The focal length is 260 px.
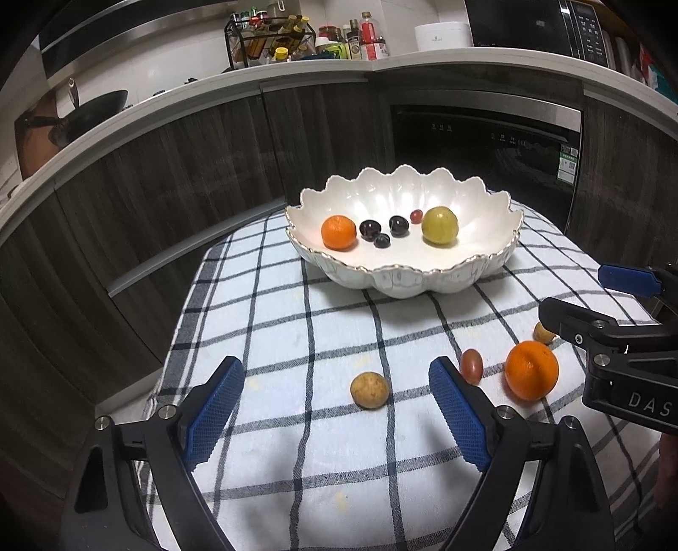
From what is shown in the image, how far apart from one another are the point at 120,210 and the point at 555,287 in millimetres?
839

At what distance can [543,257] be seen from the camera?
0.866 ft

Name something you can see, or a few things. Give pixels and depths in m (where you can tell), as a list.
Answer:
- yellow-green fruit (440, 224): 0.288 m
- small tan fruit (369, 390): 0.164 m
- white scalloped bowl (403, 275): 0.190 m
- checked cloth (296, 322): 0.251 m
- small reddish fruit (471, 365): 0.169 m
- tiny red fruit (416, 216)

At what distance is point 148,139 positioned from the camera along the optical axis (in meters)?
0.416

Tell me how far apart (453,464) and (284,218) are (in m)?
0.436

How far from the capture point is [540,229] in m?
0.313

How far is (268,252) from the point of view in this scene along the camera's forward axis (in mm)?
363

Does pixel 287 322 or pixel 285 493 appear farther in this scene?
pixel 287 322

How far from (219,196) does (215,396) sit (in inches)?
25.49

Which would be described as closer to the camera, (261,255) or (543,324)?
(543,324)

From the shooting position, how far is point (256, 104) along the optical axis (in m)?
0.524

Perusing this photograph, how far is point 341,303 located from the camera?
26.4 centimetres

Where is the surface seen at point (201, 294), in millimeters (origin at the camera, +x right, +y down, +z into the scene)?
(-172, 7, 302)

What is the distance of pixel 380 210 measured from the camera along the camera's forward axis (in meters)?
0.392

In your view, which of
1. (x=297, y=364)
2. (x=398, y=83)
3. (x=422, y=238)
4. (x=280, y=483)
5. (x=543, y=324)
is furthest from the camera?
(x=398, y=83)

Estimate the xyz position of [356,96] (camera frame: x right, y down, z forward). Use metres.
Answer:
(0.064, -0.601, 0.654)

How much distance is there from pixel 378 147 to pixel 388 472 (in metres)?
0.904

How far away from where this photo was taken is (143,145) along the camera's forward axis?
1.363 ft
